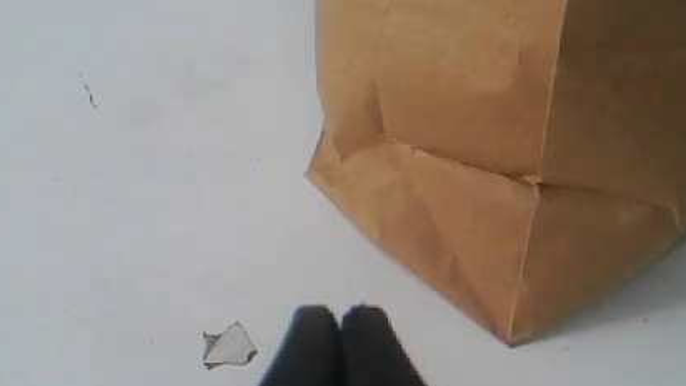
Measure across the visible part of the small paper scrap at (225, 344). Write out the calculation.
True size ~ 1.8 cm
Endpoints: (204, 347), (252, 342)
Apparent size = sqrt((252 - 204)**2 + (347 - 342)**2) = 48 px
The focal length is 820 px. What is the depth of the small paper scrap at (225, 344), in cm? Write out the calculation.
Depth = focal length * true size / apparent size = 820 * 1.8 / 48 = 30.8 cm
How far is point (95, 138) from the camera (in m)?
0.427
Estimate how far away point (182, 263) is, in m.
0.351
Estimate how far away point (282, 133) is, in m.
0.437
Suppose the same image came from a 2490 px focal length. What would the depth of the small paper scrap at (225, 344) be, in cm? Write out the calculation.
Depth = focal length * true size / apparent size = 2490 * 1.8 / 48 = 93.4 cm
